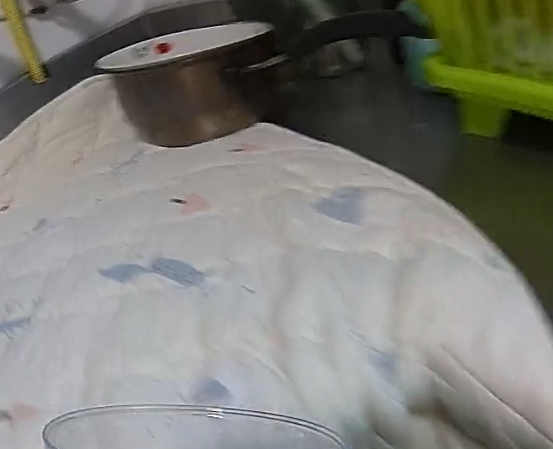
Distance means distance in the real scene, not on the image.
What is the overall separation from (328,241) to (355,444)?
5.12 inches

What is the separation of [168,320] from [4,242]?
26.0cm

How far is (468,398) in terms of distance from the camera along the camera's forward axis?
0.243 metres

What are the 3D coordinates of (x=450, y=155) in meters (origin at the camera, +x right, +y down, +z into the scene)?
(0.144, -0.060, 0.409)

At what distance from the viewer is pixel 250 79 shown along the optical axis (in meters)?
0.497

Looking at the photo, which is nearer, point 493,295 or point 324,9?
point 493,295

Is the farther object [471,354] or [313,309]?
[313,309]

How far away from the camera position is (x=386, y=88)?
0.549m

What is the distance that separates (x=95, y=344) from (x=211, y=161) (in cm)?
22.1

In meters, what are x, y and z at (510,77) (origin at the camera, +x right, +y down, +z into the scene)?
(0.184, -0.120, 0.365)

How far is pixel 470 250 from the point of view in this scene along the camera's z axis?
11.47 inches

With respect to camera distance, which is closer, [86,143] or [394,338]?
[394,338]

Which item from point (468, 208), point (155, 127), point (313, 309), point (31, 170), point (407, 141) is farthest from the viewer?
point (31, 170)

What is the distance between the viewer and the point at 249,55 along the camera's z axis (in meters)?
0.481

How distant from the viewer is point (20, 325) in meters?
0.340

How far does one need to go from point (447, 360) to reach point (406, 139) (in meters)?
0.245

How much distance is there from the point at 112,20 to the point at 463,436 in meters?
0.660

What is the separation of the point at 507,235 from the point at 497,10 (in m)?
0.171

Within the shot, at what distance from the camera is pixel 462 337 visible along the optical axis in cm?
25.0

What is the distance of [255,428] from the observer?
0.127m

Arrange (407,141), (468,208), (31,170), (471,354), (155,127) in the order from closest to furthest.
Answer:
1. (471,354)
2. (468,208)
3. (407,141)
4. (155,127)
5. (31,170)

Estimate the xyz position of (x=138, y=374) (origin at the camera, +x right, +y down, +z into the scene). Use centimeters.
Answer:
(-7.7, 8.3, 27.3)

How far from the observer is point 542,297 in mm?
268
